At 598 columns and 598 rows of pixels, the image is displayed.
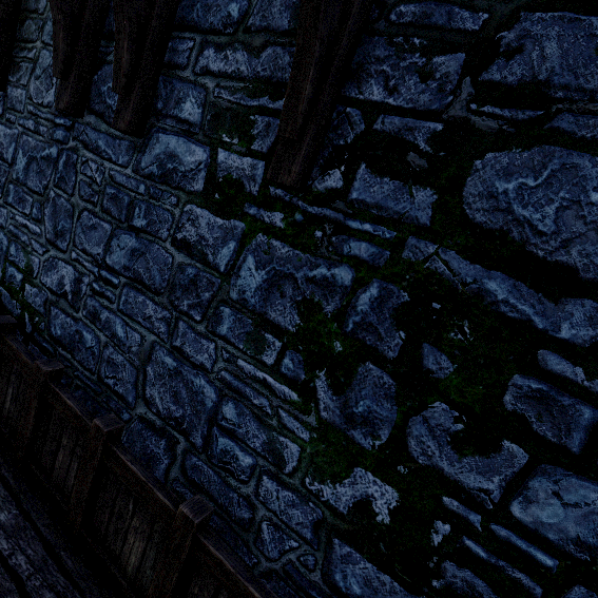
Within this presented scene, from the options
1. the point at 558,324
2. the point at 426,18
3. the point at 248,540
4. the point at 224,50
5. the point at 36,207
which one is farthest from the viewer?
the point at 36,207

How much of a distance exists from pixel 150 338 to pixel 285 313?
135cm

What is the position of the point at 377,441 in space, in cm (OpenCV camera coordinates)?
(45, 83, 191)

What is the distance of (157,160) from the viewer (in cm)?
287

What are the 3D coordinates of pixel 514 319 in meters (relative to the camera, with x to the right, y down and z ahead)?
(1.05, 0.10, 1.59)

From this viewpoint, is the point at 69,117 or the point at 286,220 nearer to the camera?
the point at 286,220

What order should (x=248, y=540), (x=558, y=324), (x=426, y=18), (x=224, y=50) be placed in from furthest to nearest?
(x=224, y=50), (x=248, y=540), (x=426, y=18), (x=558, y=324)

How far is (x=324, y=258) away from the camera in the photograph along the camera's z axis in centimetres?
210

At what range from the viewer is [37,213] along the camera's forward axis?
381 centimetres

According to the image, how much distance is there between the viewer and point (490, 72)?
1.67 m

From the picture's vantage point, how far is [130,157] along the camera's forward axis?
304 cm

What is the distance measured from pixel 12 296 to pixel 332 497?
14.0 ft

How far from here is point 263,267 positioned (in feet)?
7.64

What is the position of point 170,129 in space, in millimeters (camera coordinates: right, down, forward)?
(-1029, -1360, 2799)

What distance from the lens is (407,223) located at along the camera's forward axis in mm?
1853

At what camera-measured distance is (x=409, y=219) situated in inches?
72.8

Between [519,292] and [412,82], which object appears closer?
[519,292]

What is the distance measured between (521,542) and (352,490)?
33.9 inches

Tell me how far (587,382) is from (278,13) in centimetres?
281

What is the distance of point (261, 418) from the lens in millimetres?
2316

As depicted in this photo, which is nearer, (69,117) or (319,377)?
(319,377)

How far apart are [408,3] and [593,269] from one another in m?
1.71

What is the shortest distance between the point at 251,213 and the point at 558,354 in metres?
1.96
